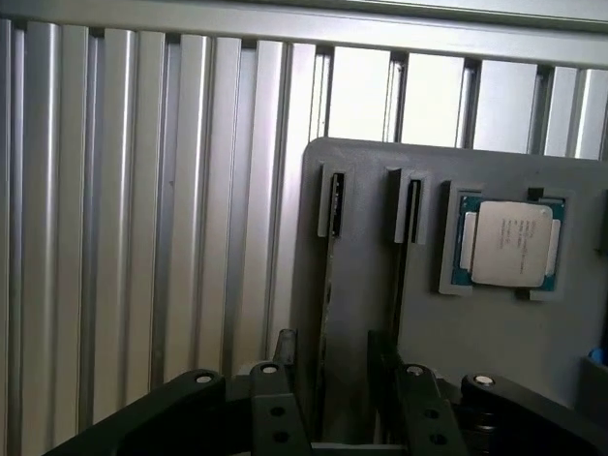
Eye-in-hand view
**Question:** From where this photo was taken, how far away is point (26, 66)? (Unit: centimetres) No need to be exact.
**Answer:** 20 cm

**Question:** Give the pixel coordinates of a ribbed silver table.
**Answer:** (129, 238)

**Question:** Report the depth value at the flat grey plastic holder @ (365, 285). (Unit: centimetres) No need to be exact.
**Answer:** 20 cm

